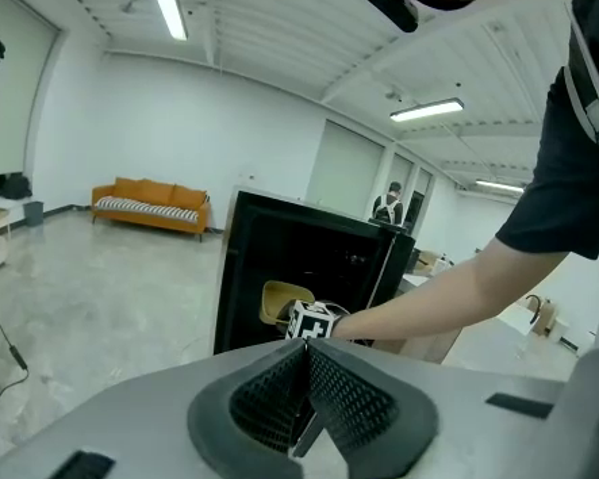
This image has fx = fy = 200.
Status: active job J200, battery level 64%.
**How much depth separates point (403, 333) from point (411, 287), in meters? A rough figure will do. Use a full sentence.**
Point (411, 287) sits deeper in the scene than point (403, 333), by 0.8 m.

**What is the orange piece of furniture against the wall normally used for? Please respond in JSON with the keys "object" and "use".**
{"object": "sofa", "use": "sitting or resting on"}

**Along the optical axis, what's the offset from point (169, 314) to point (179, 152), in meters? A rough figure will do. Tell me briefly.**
Relative to point (169, 314), point (179, 152) is further back by 1.6 m.

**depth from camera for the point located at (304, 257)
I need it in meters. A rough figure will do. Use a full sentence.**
From where the picture was taken, the point located at (304, 257) is about 0.5 m away.

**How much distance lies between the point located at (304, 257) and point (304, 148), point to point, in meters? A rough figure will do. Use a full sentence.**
From the point located at (304, 257) to point (304, 148) it is 3.6 m.

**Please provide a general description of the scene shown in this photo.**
The photo shows a bright indoor room with white walls, a shiny grey floor and ceiling strip lights, seen from behind a dark two-fingered gripper. A person's arm reaches in from the right towards an open, dark-interior box-shaped unit that has a yellowish container in it. An orange sofa stands against the far wall, and another person is visible in the background.

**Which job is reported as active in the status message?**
J200

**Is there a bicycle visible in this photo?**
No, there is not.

